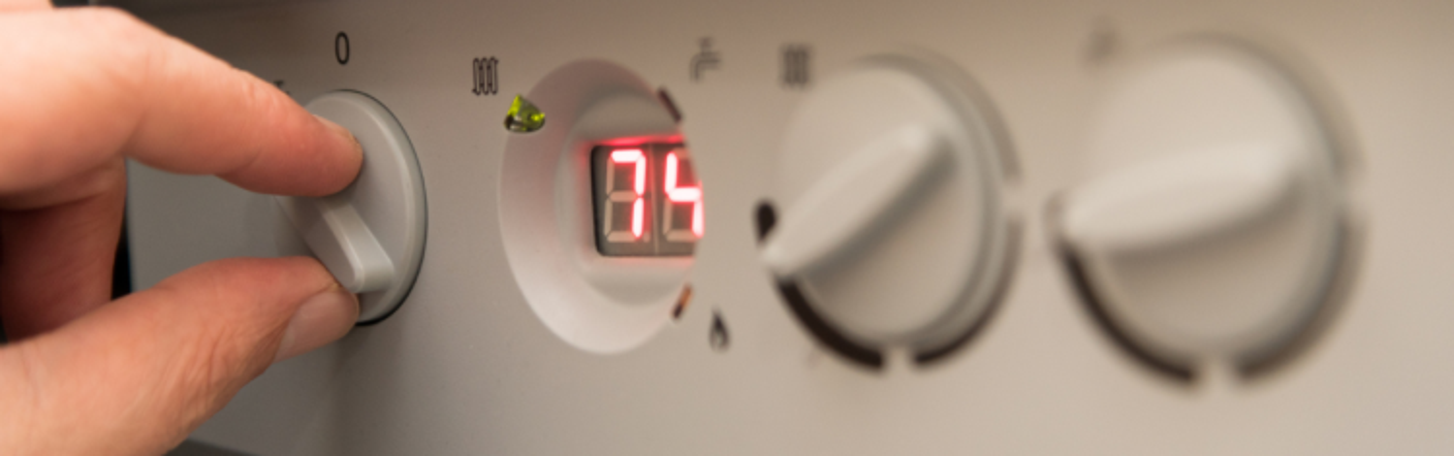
Prompt: Is it the round white dial at (890, 204) or the digital display at (646, 200) that's closer to the camera? Reply in plain English.
Response: It looks like the round white dial is nearer.

Prompt: How far are the round white dial at (890, 204) and the digital display at (646, 200) from each other? Reply in plain English.
Response: 62 mm

Prompt: Please work out how wide the round white dial at (890, 204) is. Reply in plain English.
Response: Looks like 36 mm.

Prompt: Estimate the digital display at (646, 200)'s real width, not how big it looks in the image. Reply in plain English.
Response: I'd say 21 mm.

